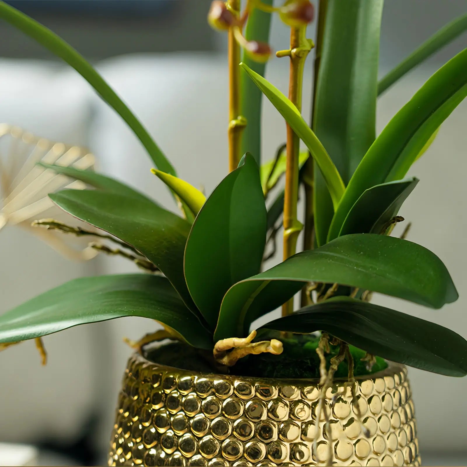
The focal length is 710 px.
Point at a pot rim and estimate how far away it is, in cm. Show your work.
Position in the image: (301, 381)
Opposite edges: (133, 357), (406, 375)
Size in the image = √((406 − 133)² + (375 − 357)²) = 274 px
Physical size ≈ 14.9 cm
Depth = focal length × physical size / size in the image = 710 × 14.9 / 274 = 38.6 cm
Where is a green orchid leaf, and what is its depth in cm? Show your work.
Position in the image: (341, 269)
Opposite edges: (224, 299), (440, 261)
Size in the image = √((440 − 224)² + (299 − 261)²) = 219 px
Physical size ≈ 9.8 cm
Depth = focal length × physical size / size in the image = 710 × 9.8 / 219 = 31.8 cm
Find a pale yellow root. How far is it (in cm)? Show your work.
Position in the image: (243, 348)
Opposite edges: (212, 353), (281, 343)
Size in the image = √((281 − 212)² + (353 − 343)²) = 70 px
Physical size ≈ 3.6 cm
Depth = focal length × physical size / size in the image = 710 × 3.6 / 70 = 36.5 cm
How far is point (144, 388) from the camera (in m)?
0.392
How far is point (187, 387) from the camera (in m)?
0.371
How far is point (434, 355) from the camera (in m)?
0.356
